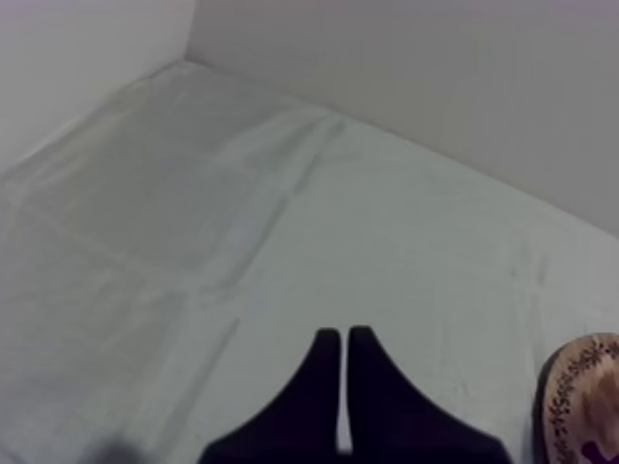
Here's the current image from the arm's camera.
depth of the point at 481,57 (mm) = 578
straight-line distance the point at 50,200 to the point at 125,401 (mm) = 225
3D dist the point at 426,149 to the point at 272,209 (mm) = 289
depth to the point at 302,251 (mm) = 433
viewer distance to the point at 125,401 (mm) = 279
the point at 426,149 to the point at 272,209 depth separation (mm) = 185
depth to the point at 50,200 (mm) = 403
Distance (the point at 481,57, the point at 302,251) (mm) = 372
